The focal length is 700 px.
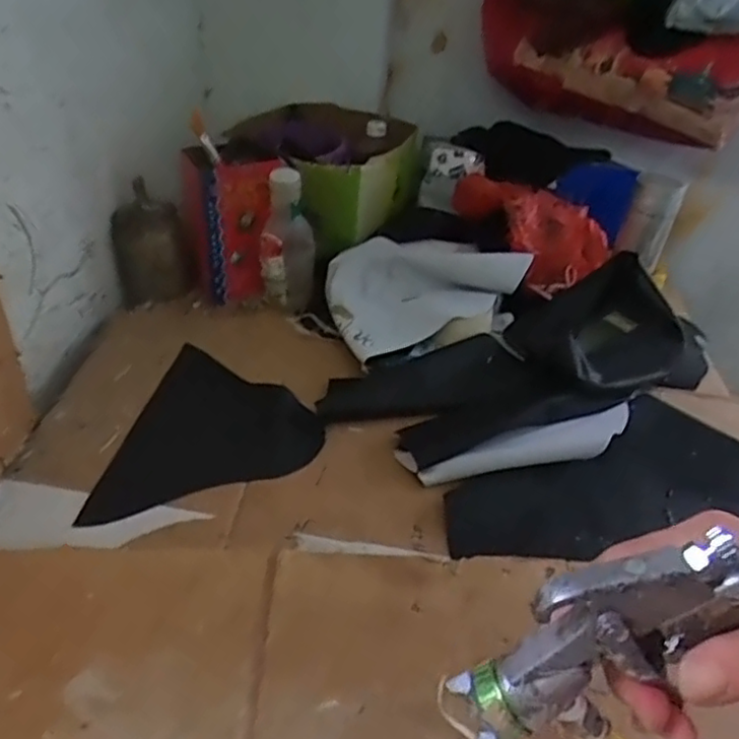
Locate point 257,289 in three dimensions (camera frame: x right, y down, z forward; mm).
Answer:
(-156, -111, 969)

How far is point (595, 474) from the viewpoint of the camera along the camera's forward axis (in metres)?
0.736

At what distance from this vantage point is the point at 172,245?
0.944 m

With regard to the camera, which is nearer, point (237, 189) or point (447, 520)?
point (447, 520)

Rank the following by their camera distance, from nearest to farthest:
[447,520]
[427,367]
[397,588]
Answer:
[397,588] → [447,520] → [427,367]

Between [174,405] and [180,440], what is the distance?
0.041 m

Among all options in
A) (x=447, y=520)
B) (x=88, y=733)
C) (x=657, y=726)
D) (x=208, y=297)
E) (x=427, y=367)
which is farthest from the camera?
(x=208, y=297)

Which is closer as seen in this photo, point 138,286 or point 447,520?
point 447,520

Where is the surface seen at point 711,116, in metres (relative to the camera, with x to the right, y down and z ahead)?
(0.561, -0.416, 1.144)

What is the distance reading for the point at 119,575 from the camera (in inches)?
23.38

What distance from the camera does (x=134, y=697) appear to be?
52.3 cm

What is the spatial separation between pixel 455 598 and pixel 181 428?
1.197 feet

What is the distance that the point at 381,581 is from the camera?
24.31 inches

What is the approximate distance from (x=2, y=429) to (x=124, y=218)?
36.3 cm

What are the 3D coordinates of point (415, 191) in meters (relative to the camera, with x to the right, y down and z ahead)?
(0.072, -0.279, 1.091)

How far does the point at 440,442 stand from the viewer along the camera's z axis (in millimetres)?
786

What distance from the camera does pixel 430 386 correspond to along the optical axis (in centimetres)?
85.1

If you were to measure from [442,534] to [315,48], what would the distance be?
106.0 centimetres

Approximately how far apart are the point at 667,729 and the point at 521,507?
0.423 meters

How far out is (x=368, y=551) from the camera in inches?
25.63

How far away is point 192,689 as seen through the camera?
0.531m

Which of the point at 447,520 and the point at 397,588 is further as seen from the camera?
the point at 447,520

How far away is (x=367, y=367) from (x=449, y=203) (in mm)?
370
